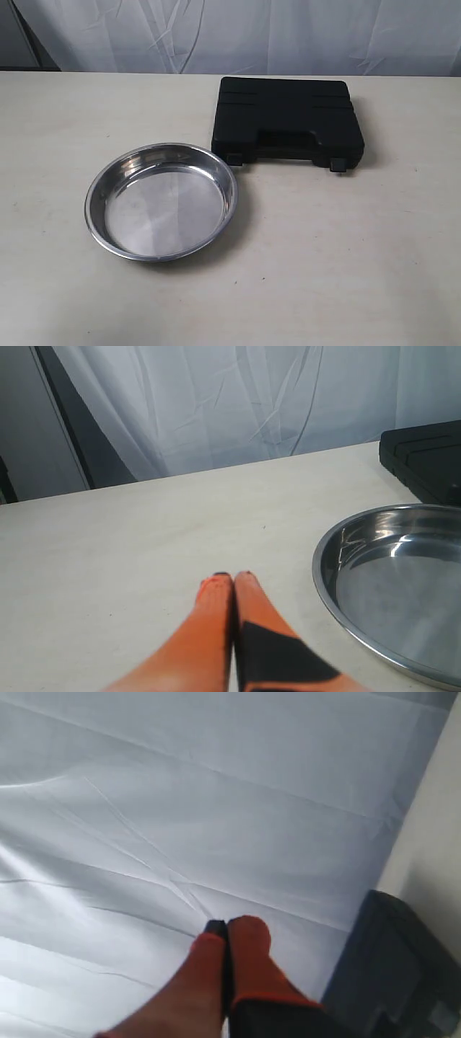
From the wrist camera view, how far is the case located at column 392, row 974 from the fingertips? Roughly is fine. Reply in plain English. About 0.37 m from the case located at column 392, row 974.
